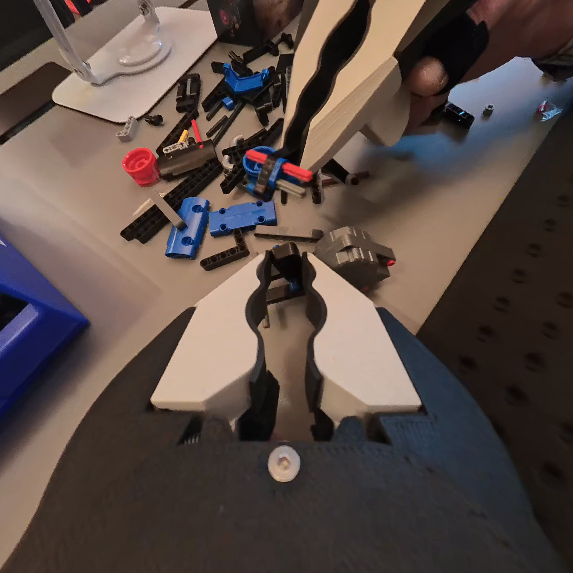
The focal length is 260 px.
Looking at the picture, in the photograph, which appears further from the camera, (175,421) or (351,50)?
(351,50)

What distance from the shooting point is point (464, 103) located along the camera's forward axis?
23.6 centimetres

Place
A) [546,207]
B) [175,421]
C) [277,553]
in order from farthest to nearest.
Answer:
[546,207]
[175,421]
[277,553]

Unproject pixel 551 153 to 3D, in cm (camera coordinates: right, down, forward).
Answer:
(19.1, -9.5, 18.6)

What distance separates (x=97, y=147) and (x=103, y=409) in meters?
0.34

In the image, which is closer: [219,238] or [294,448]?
[294,448]

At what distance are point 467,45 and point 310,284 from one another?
13.2 centimetres

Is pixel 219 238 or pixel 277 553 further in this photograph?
pixel 219 238

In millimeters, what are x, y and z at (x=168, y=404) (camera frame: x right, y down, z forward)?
(-29, 29, 64)

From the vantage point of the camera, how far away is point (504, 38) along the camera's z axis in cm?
15.5

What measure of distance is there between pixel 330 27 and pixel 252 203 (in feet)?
0.39

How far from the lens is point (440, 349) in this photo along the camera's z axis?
147mm

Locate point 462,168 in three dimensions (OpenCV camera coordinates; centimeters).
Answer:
(14.3, -9.6, 21.0)

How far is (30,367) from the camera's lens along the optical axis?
16.5 cm

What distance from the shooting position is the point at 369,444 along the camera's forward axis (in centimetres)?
5.2

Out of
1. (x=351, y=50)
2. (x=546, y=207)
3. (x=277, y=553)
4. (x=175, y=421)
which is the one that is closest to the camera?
(x=277, y=553)

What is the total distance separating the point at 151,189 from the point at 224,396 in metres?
0.25

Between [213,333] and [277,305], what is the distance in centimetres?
10.7

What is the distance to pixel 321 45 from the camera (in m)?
0.13

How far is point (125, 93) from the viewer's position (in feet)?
1.04

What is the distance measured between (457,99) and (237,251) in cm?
24.9

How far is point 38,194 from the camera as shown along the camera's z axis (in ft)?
0.90

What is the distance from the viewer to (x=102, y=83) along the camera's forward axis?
0.33 meters
